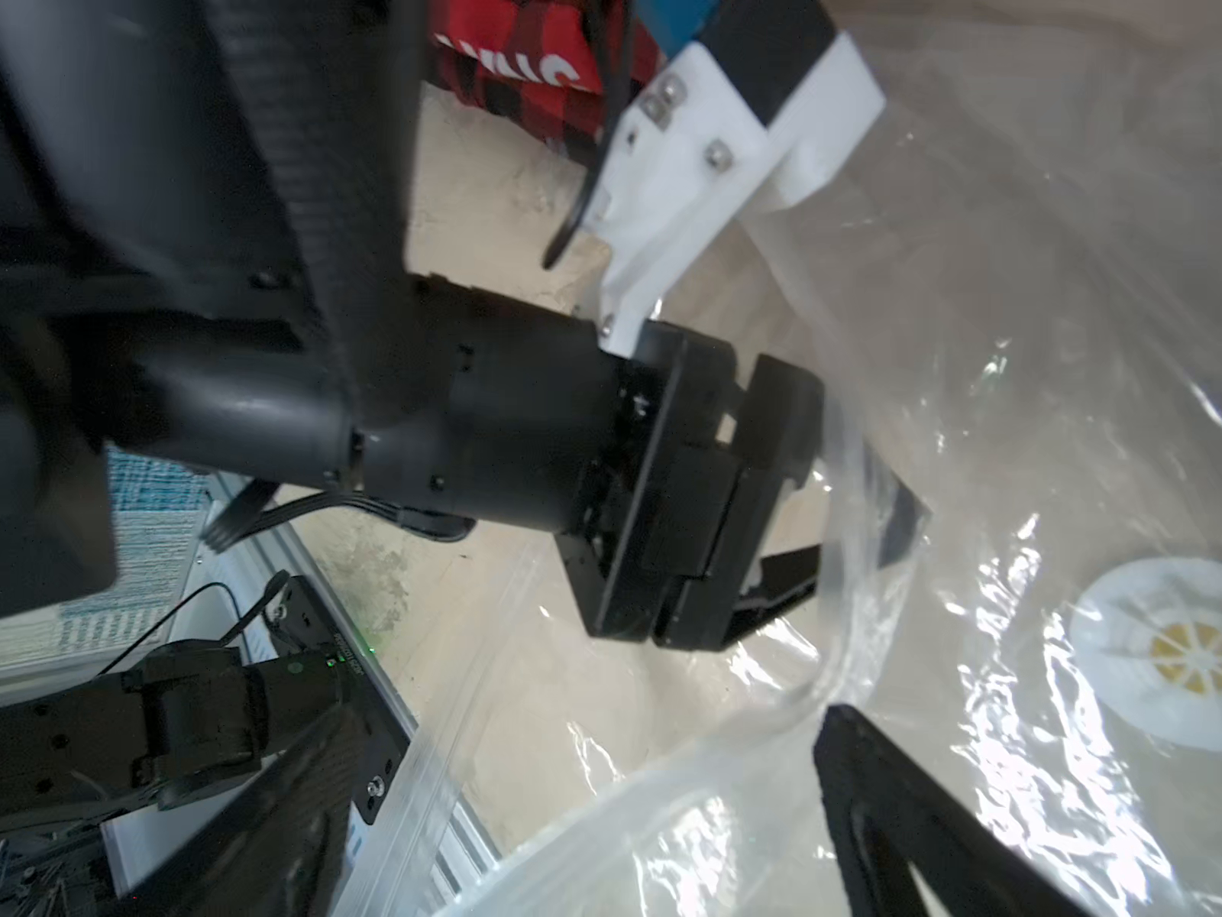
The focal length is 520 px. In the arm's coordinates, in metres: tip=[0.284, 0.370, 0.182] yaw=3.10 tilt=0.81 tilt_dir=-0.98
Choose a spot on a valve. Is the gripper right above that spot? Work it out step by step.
Valve: at (1197, 652)
Where the gripper would land: (784, 628)
Offset right in the image ≈ 0.129 m
Offset up in the image ≈ 0.004 m
Image right, in the arm's axes = (cos(yaw), sin(yaw)) = (cos(3.10), sin(3.10)) = (-0.999, 0.042)
Image up, in the arm's axes = (-sin(yaw), cos(yaw)) = (-0.042, -0.999)
Move = offset right × image right + offset up × image up = 0.129 × (-0.999, 0.042) + 0.004 × (-0.042, -0.999) = (-0.129, 0.001) m
Goal = tip + move = (0.284, 0.370) + (-0.129, 0.001) = (0.155, 0.371) m
Distance to move = √((-0.129)² + 0.001²) = 0.129 m
Lined up (within 0.02 m)? 0.129 ≥ 0.02, so no
